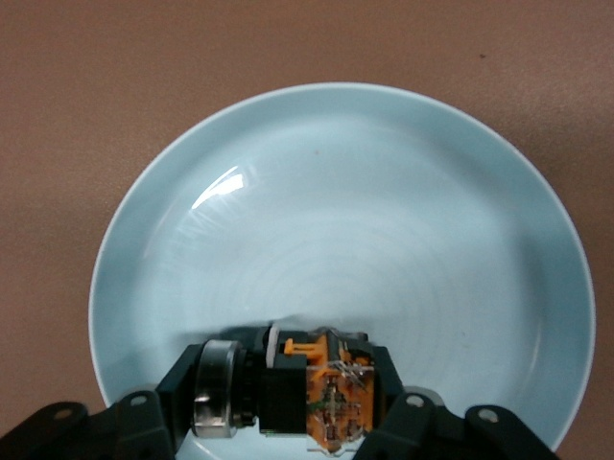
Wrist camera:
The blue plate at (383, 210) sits 14.4 cm from the camera.
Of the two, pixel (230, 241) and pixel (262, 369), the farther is pixel (230, 241).
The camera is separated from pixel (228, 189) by 14.5 cm.
